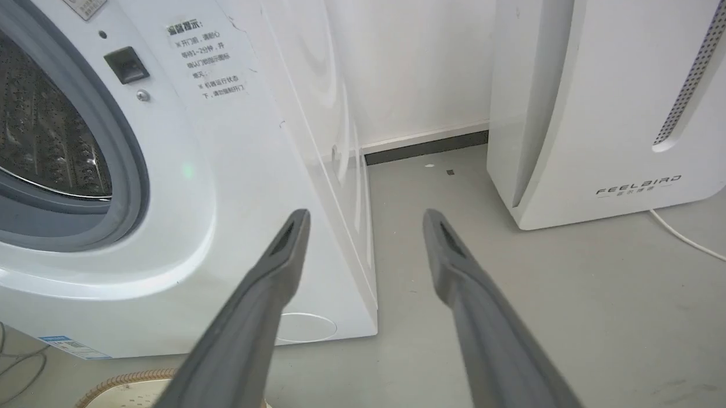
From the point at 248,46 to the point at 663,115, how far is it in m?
0.533

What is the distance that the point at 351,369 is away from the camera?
0.471m

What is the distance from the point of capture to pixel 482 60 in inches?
26.31

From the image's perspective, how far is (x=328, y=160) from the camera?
335 mm

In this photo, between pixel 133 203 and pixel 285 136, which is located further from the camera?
pixel 133 203

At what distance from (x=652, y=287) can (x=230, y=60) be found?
2.177 feet

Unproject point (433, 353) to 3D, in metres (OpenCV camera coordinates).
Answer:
(0.113, 0.242, 0.462)

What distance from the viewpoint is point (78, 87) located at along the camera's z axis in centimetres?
20.3

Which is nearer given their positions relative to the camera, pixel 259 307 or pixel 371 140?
pixel 259 307

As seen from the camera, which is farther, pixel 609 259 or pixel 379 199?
pixel 379 199

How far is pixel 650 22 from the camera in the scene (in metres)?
0.300

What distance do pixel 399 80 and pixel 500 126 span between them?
28.0 cm

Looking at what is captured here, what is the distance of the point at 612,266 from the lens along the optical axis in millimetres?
493

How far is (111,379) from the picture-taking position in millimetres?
375

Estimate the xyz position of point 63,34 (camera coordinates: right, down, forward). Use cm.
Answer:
(-21.0, -11.9, 18.5)

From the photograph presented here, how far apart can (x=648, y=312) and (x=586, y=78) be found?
0.375 m

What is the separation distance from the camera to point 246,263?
1.070 ft
